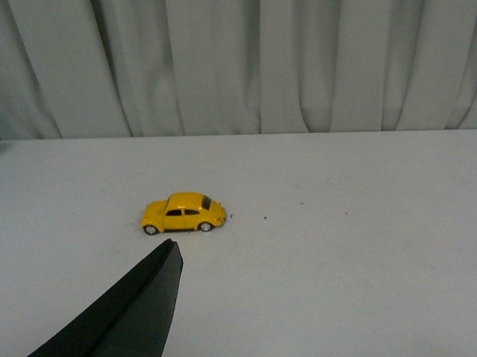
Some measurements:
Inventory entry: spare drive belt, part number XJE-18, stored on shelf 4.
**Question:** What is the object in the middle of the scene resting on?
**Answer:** The yellow toy car is on the pale table.

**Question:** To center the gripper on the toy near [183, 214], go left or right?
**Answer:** left

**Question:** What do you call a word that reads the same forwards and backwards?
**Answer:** A palindrome

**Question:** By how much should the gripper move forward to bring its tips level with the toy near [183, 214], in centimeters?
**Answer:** 28.8 cm

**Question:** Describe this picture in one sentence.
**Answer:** A small yellow toy car sits on a plain pale table in front of a light grey curtain, with a dark gripper part at the bottom edge.

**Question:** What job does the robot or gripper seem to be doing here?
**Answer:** It seems to be approaching a small toy car, perhaps to pick it up.

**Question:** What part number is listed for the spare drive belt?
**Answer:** XJE-18

